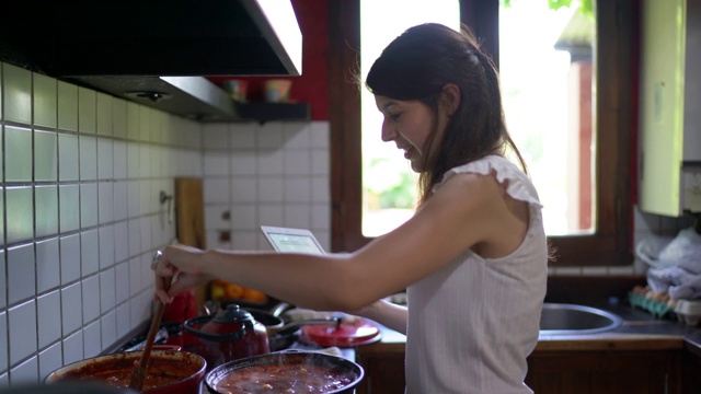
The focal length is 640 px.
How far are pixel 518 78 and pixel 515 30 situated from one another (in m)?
0.19

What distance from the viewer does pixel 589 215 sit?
8.45ft

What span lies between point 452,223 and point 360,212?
5.22 feet

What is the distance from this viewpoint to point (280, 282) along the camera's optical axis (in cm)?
94

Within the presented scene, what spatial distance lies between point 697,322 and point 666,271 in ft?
0.72

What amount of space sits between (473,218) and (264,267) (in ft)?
1.04

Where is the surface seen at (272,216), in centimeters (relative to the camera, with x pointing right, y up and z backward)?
(-31, -8, -254)

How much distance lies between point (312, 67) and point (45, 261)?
4.80 feet

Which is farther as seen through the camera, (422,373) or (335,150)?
(335,150)

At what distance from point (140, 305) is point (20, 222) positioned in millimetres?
746

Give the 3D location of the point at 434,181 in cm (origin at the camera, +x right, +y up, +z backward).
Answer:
(15, 3, -112)

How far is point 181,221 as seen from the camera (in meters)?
2.23

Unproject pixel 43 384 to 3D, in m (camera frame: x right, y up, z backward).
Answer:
(-0.26, -0.16, -0.55)

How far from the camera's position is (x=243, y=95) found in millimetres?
2420

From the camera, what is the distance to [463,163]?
3.51ft

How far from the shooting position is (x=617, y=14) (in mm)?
2473

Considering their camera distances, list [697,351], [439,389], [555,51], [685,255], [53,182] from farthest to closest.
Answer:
1. [555,51]
2. [685,255]
3. [697,351]
4. [53,182]
5. [439,389]

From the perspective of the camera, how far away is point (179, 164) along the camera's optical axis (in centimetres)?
226

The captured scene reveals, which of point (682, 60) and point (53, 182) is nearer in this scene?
point (53, 182)

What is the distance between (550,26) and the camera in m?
2.53

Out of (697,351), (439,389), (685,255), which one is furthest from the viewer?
(685,255)

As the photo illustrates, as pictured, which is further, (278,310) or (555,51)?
(555,51)

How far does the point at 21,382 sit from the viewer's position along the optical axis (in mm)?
552
